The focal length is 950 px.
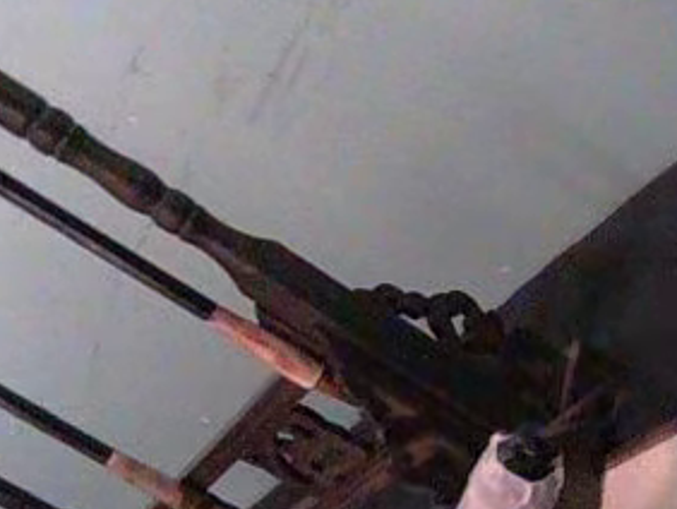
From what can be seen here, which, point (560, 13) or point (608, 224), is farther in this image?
point (608, 224)

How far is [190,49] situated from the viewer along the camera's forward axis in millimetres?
449

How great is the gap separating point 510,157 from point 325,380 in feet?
0.603

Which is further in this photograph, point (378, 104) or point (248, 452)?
point (378, 104)

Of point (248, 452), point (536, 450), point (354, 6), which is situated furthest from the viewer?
point (354, 6)

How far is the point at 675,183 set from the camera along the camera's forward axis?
38.4 centimetres

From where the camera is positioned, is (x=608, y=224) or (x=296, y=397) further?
(x=608, y=224)

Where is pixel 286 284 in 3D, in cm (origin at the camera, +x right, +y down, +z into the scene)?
(-1.5, 0.9, 28.0)

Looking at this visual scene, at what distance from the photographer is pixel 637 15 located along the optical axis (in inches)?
14.38

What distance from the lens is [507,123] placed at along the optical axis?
42.0 centimetres

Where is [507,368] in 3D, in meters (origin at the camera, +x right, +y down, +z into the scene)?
(0.057, 0.038, 0.313)

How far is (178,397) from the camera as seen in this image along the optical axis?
67.5 cm

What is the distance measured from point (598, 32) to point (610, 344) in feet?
0.405

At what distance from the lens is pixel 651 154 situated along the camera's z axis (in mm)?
406

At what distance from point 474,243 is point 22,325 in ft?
1.151

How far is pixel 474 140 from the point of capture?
1.420ft

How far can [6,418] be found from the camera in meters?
0.785

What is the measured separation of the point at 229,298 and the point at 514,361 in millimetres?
286

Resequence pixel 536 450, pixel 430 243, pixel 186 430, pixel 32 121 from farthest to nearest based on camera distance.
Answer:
pixel 186 430 → pixel 430 243 → pixel 32 121 → pixel 536 450

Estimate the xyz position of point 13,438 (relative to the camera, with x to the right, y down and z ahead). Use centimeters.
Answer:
(-27.6, 15.7, 80.9)

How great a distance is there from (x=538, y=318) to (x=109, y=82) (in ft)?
0.787

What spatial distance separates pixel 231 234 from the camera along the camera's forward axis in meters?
0.280

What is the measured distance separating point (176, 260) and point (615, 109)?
0.911 feet
